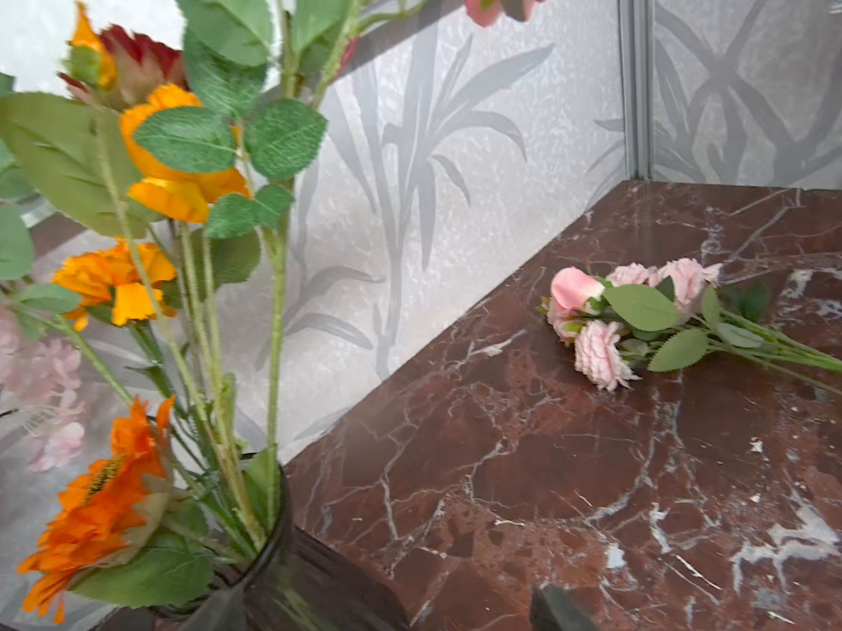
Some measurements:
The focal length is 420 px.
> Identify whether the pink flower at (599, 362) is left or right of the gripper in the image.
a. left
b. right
b.
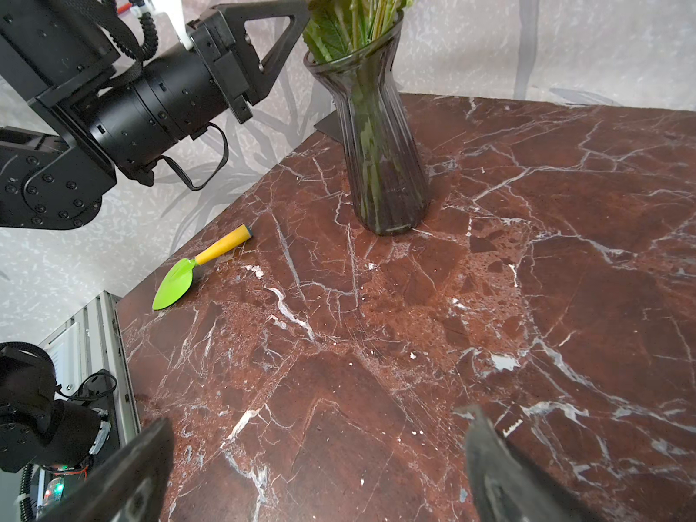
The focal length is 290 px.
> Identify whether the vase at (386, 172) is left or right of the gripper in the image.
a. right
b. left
a.
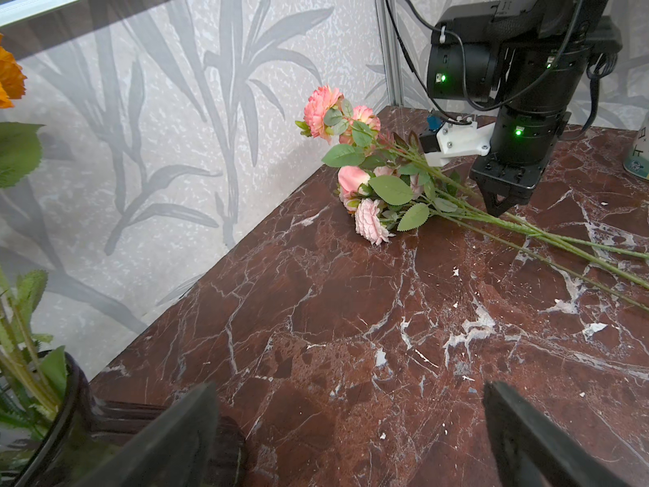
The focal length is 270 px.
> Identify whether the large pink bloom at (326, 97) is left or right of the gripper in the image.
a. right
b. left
b.
